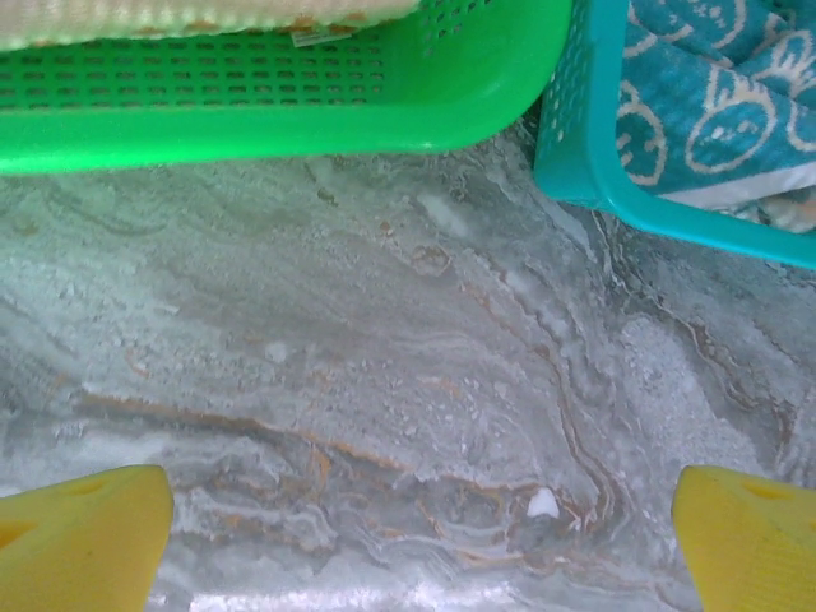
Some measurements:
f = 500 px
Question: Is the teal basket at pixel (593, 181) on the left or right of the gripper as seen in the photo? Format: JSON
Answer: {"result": "right"}

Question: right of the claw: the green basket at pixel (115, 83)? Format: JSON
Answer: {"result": false}

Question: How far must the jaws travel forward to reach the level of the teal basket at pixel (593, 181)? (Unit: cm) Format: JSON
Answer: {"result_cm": 11.5}

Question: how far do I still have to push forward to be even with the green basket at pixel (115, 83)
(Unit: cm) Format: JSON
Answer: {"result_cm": 17.1}

